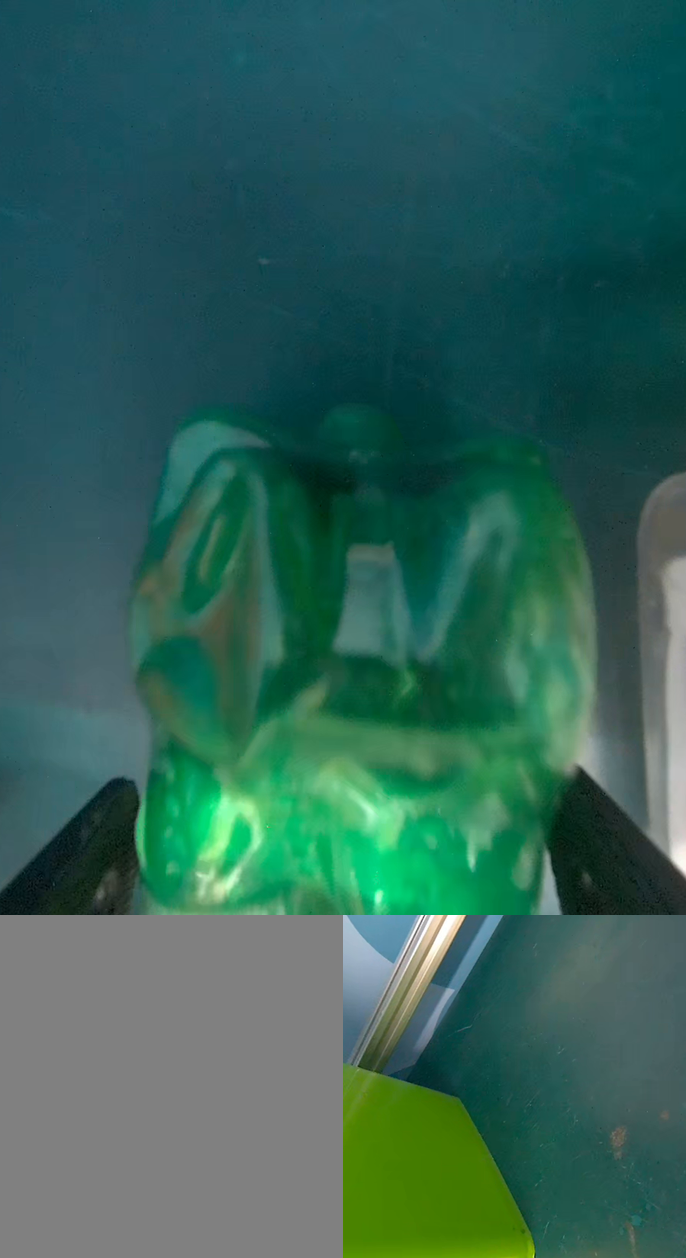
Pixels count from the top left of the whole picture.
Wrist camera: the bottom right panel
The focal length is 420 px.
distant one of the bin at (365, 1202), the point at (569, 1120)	The point at (569, 1120).
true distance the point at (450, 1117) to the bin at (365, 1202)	16.1 centimeters.
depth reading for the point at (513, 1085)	41.7 centimeters.
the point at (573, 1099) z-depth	35.3 centimeters.
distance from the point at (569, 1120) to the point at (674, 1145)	9.9 centimeters.
